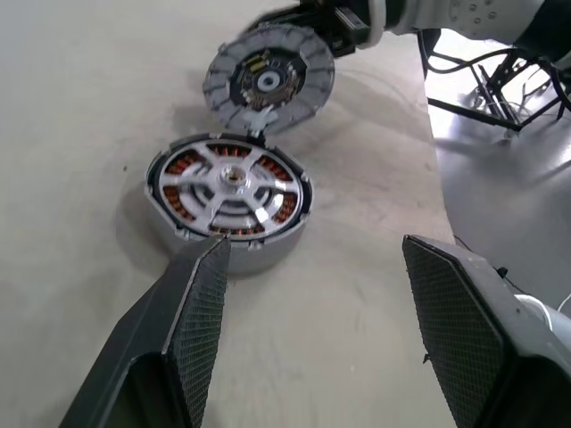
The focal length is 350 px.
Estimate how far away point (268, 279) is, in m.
0.173
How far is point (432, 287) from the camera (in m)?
0.086
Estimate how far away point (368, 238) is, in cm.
20.7
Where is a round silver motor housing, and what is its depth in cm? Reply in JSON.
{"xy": [259, 249], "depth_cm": 16.5}
